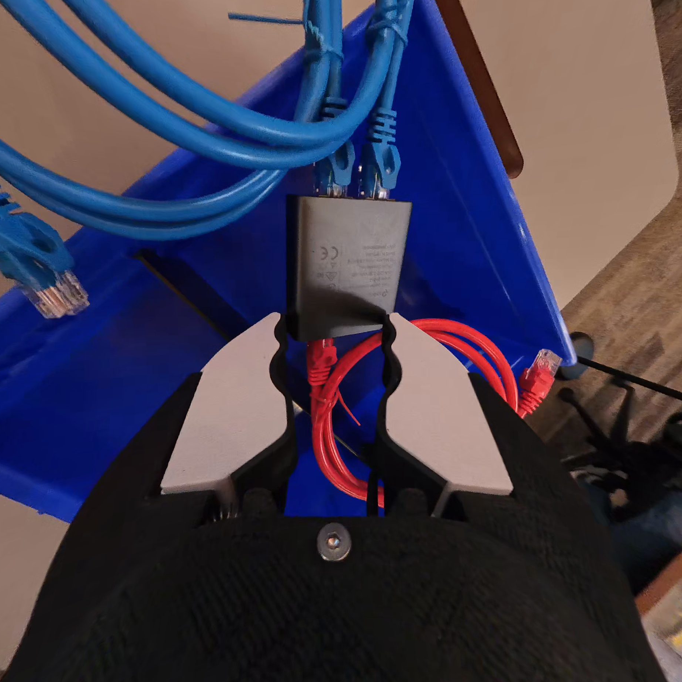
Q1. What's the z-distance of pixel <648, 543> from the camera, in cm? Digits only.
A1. 105.8

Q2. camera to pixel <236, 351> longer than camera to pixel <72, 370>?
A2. nope

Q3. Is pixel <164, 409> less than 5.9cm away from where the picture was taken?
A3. nope

